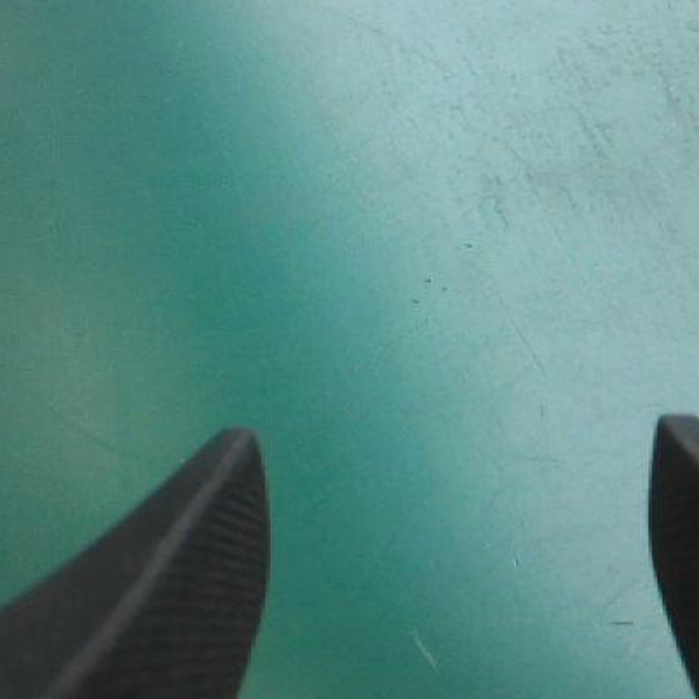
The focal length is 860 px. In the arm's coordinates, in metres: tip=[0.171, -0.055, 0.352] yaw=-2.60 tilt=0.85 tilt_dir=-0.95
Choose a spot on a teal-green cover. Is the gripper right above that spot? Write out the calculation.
Teal-green cover: pixel (422, 234)
Spot straight below the gripper: (521, 639)
Offset right in the image ≈ -0.042 m
Offset up in the image ≈ 0.206 m
Image right, in the arm's axes = (cos(yaw), sin(yaw)) = (cos(-2.60), sin(-2.60)) = (-0.857, -0.516)
Image up, in the arm's axes = (-sin(yaw), cos(yaw)) = (0.516, -0.857)
Move = offset right × image right + offset up × image up = -0.042 × (-0.857, -0.516) + 0.206 × (0.516, -0.857) = (0.142, -0.155) m
New position = tip + move = (0.171, -0.055) + (0.142, -0.155) = (0.313, -0.210) m
Distance to move = √(0.142² + (-0.155)²) = 0.210 m
Lined up (within 0.02 m)? 0.210 ≥ 0.02, so no
